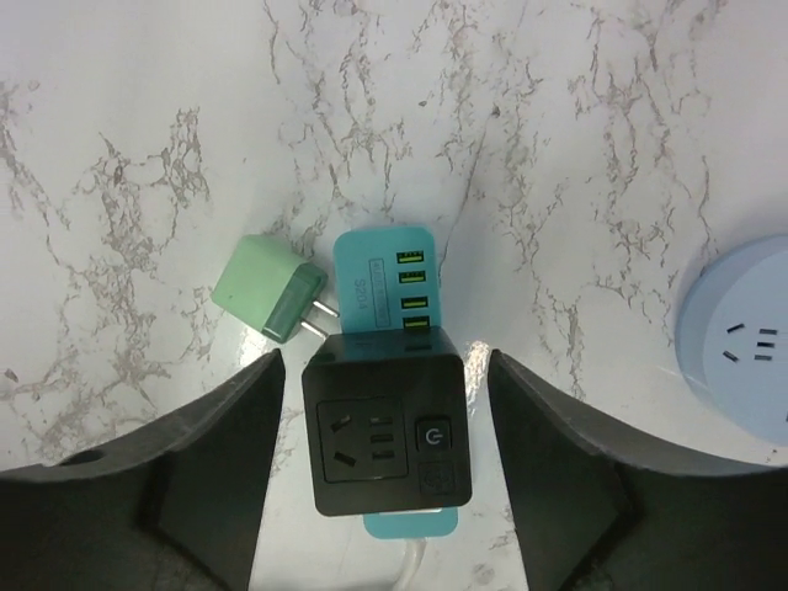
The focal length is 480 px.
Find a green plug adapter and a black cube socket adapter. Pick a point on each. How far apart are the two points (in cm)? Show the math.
Green plug adapter: at (266, 286), depth ≈ 23.5 cm
Black cube socket adapter: at (384, 393), depth ≈ 17.5 cm
Offset across the image ≈ 7.1 cm
Depth offset = 23.5 − 17.5 = 6.0 cm
Straight-line distance = √(offset across the image² + depth offset²) = √(7.1² + 6.0²) = 9.3 cm
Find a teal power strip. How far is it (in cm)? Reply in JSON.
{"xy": [387, 265], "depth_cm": 22.8}
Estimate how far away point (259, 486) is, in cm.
12.2
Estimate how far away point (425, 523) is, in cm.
24.4
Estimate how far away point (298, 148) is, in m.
0.253
